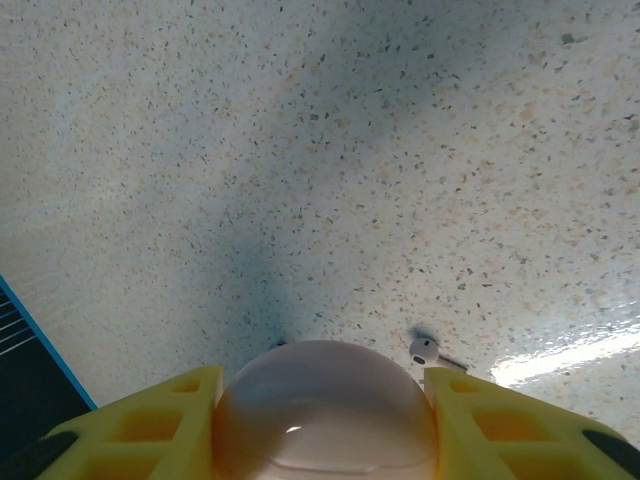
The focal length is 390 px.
How much farther from the viewer is the tiny earbud at (424, 350) than the pale pink case at (325, 415), in cm?
Answer:
Around 13.5cm
How far into the scene is the surface at (564, 333), counting from the camera, in cm?
Answer:
Around 17.4cm
Compare the depth of the surface at (196, 301) and the surface at (544, 75); which is closer to the camera?
Answer:
The surface at (544, 75)
What's the 3D distance the pale pink case at (325, 415) to the tiny earbud at (424, 350), in cm?
Answer:
Around 14.7cm
the surface at (150, 89) further from lens than the surface at (33, 396)
Answer:
Nope
